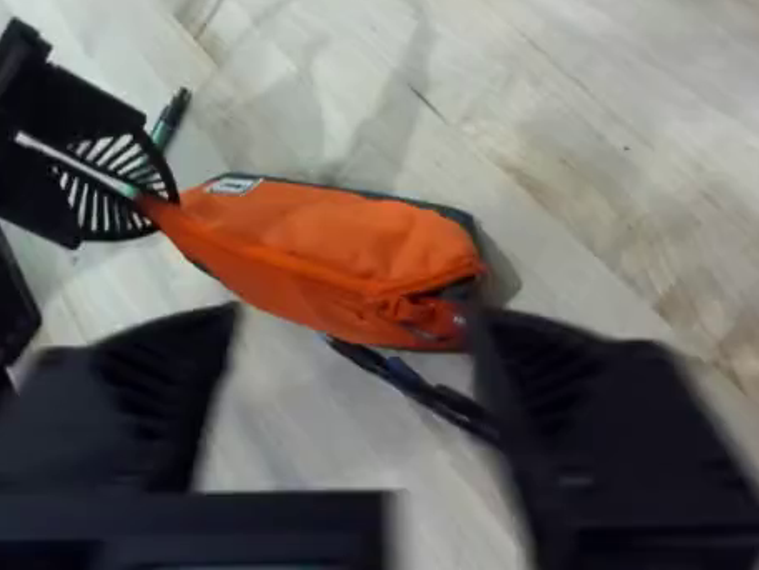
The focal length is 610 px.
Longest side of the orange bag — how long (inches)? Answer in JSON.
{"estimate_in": 7.0}

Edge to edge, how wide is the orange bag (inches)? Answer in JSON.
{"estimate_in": 3.1}

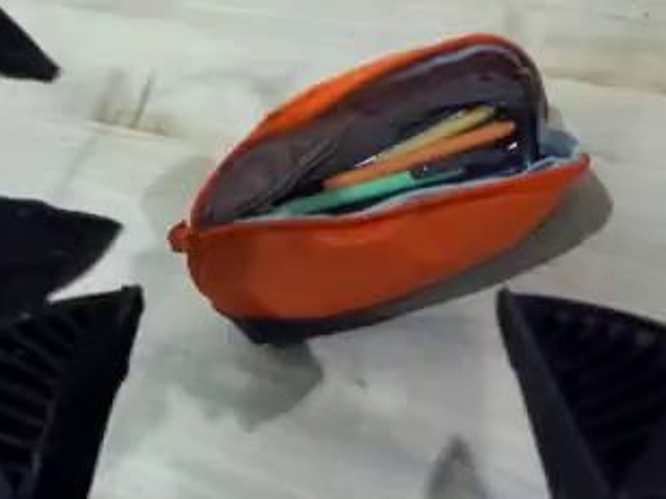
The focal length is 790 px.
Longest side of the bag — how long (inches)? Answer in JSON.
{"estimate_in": 8.6}

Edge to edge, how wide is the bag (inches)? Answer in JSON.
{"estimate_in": 4.7}

